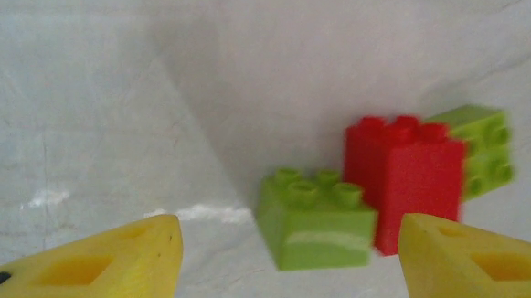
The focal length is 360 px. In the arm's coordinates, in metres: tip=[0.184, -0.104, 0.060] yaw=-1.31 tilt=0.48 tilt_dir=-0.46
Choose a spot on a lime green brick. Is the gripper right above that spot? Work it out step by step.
Lime green brick: pixel (315, 217)
Spot straight below the gripper: (263, 197)
Gap right in the picture ≈ 0.014 m
Gap up in the picture ≈ -0.004 m
Picture right, in the arm's axes = (cos(yaw), sin(yaw)) = (cos(-1.31), sin(-1.31)) = (0.258, -0.966)
Picture up, in the arm's axes = (-sin(yaw), cos(yaw)) = (0.966, 0.258)
Move = gap right × picture right + gap up × picture up = 0.014 × (0.258, -0.966) + (-0.004) × (0.966, 0.258) = (0.000, -0.015) m
Goal = tip + move = (0.184, -0.104) + (0.000, -0.015) = (0.184, -0.119) m
Distance to move = √(0.000² + (-0.015)²) = 0.015 m
Lined up (within 0.02 m)? 0.015 < 0.02, so yes
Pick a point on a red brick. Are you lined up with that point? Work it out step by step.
Red brick: pixel (405, 183)
Spot straight below the gripper: (263, 197)
Gap right in the picture ≈ 0.045 m
Gap up in the picture ≈ 0.005 m
Picture right, in the arm's axes = (cos(yaw), sin(yaw)) = (cos(-1.31), sin(-1.31)) = (0.258, -0.966)
Picture up, in the arm's axes = (-sin(yaw), cos(yaw)) = (0.966, 0.258)
Move = gap right × picture right + gap up × picture up = 0.045 × (0.258, -0.966) + 0.005 × (0.966, 0.258) = (0.016, -0.042) m
Goal = tip + move = (0.184, -0.104) + (0.016, -0.042) = (0.200, -0.146) m
Distance to move = √(0.016² + (-0.042)²) = 0.045 m
Lined up (within 0.02 m)? 0.045 ≥ 0.02, so no
